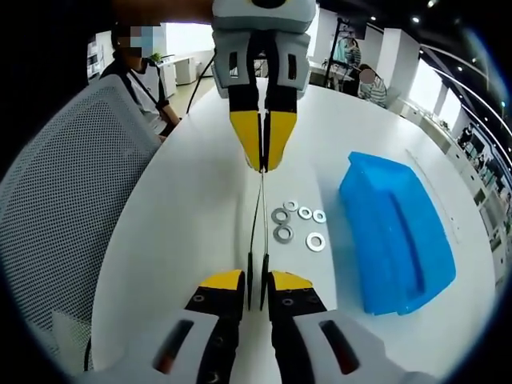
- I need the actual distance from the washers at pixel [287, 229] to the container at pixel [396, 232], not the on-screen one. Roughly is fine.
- 146 mm
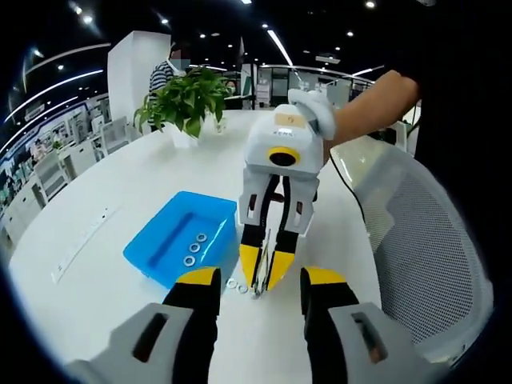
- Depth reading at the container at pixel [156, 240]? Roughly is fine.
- 234 mm
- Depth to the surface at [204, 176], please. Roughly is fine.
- 449 mm
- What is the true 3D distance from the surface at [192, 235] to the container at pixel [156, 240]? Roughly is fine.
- 67 mm
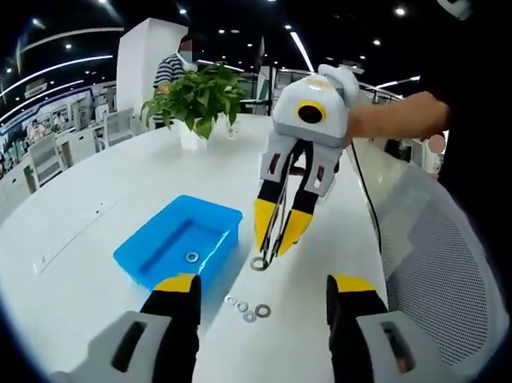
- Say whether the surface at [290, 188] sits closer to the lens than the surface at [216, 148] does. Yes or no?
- yes
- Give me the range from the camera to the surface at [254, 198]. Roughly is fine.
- 398 mm
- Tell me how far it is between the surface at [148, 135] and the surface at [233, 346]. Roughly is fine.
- 1107 mm
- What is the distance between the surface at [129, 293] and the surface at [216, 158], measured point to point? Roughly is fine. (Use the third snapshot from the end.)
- 192 mm
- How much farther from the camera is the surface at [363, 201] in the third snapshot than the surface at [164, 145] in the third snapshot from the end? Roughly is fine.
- 182 mm
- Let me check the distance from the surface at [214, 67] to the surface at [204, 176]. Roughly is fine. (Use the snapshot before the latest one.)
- 5644 mm
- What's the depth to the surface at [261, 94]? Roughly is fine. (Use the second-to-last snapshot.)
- 5658 mm
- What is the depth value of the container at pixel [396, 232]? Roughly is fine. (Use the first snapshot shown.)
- 154 mm
